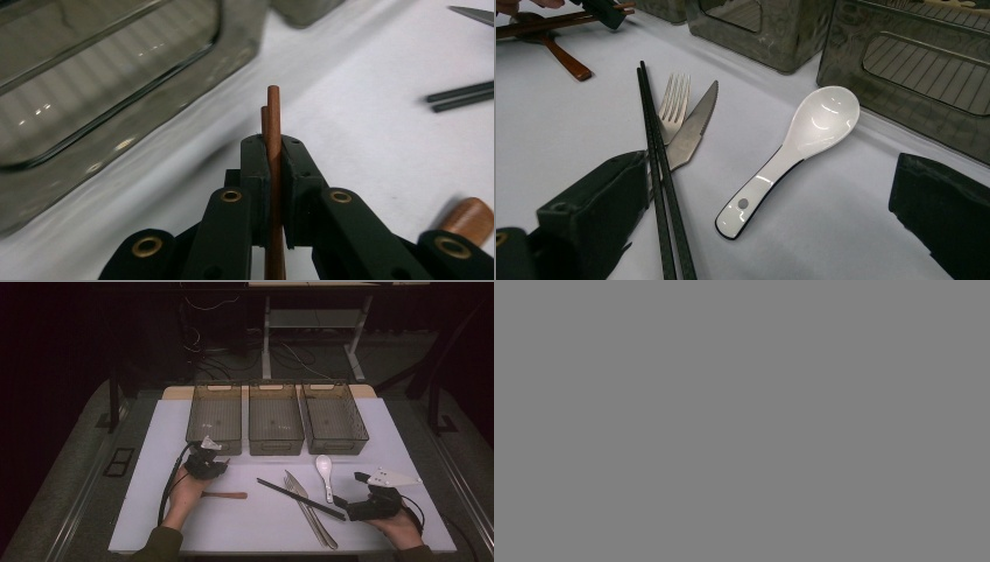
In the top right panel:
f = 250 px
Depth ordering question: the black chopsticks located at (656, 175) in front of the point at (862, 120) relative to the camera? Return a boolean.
True
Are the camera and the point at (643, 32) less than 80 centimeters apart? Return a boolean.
True
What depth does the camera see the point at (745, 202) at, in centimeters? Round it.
15 centimeters.
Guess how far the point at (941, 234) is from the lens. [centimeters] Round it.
7 centimeters.
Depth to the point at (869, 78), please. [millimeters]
187 millimeters.
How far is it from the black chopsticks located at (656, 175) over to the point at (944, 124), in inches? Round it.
8 inches.
